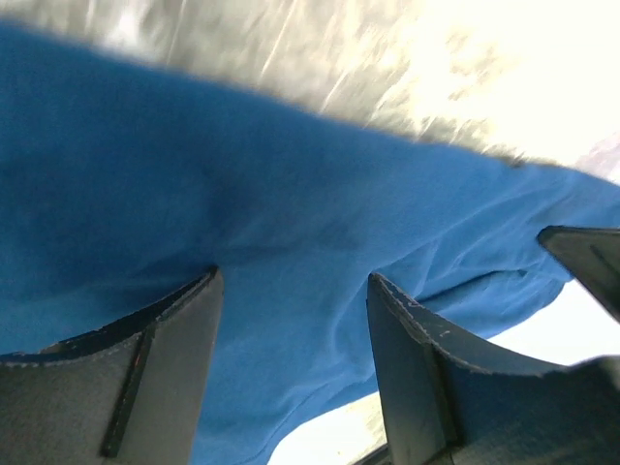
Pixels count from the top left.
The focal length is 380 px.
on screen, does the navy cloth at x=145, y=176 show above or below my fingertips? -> Above.
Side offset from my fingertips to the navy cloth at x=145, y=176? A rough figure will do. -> Left: 41 millimeters.
